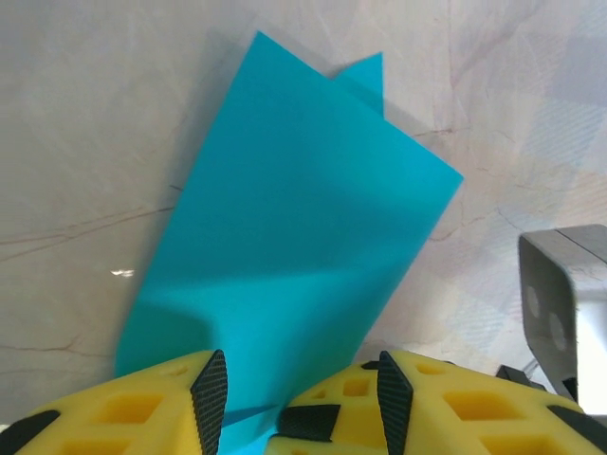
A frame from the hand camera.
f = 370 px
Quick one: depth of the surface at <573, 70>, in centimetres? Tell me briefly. Looking through the camera, the surface at <573, 70> is about 18.3cm away.
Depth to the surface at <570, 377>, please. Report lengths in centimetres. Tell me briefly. Seen from the camera, the surface at <570, 377> lies at a depth of 10.3cm.
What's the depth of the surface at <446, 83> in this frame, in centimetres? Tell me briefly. The range from the camera to the surface at <446, 83> is 11.9cm.
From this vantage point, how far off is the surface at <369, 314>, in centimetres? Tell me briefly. From the lens, the surface at <369, 314> is about 14.6cm away.
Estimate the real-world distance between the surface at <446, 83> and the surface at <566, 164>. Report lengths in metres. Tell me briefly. Measured in 3D, the distance from the surface at <446, 83> to the surface at <566, 164> is 0.178m.
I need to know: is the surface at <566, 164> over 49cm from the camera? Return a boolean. false
